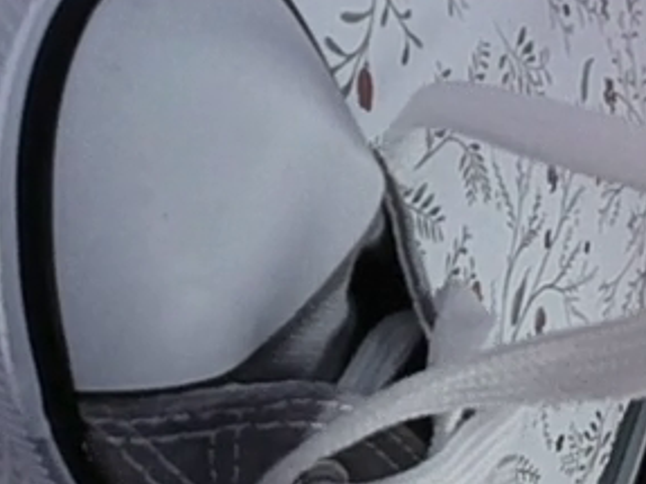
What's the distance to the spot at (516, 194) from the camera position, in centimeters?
26.1
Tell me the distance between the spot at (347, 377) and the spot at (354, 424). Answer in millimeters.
13
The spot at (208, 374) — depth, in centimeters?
9.0
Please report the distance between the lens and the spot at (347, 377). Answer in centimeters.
10.5
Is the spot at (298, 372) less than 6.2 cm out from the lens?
No
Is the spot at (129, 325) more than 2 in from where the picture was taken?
Yes
